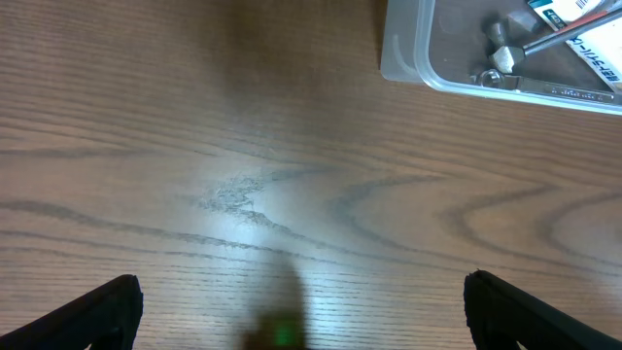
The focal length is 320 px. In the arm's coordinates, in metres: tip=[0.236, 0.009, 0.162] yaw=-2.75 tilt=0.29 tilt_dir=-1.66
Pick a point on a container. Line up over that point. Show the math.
Container: pixel (437, 49)
Spot straight below the gripper: (284, 174)
Gap right in the image: about 0.125 m
Gap up in the image: about 0.102 m
Image right, in the arm's axes = (cos(yaw), sin(yaw)) = (cos(-2.75), sin(-2.75)) = (-0.924, -0.382)
Image up, in the arm's axes = (-sin(yaw), cos(yaw)) = (0.382, -0.924)
Move = gap right * image right + gap up * image up = 0.125 * (-0.924, -0.382) + 0.102 * (0.382, -0.924) = (-0.077, -0.142) m
Target = tip + move = (0.236, 0.009) + (-0.077, -0.142) = (0.159, -0.133) m
Distance to move = sqrt((-0.077)^2 + (-0.142)^2) = 0.162 m
Lined up before moving (within 0.02 m)? 0.162 >= 0.02, so no
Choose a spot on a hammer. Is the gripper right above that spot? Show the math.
Hammer: pixel (510, 54)
Spot straight below the gripper: (284, 174)
Gap right in the image: about 0.189 m
Gap up in the image: about 0.099 m
Image right, in the arm's axes = (cos(yaw), sin(yaw)) = (cos(-2.75), sin(-2.75)) = (-0.924, -0.382)
Image up, in the arm's axes = (-sin(yaw), cos(yaw)) = (0.382, -0.924)
Move = gap right * image right + gap up * image up = 0.189 * (-0.924, -0.382) + 0.099 * (0.382, -0.924) = (-0.137, -0.164) m
Target = tip + move = (0.236, 0.009) + (-0.137, -0.164) = (0.099, -0.155) m
Distance to move = sqrt((-0.137)^2 + (-0.164)^2) = 0.214 m
Lined up (within 0.02 m)? 0.214 >= 0.02, so no
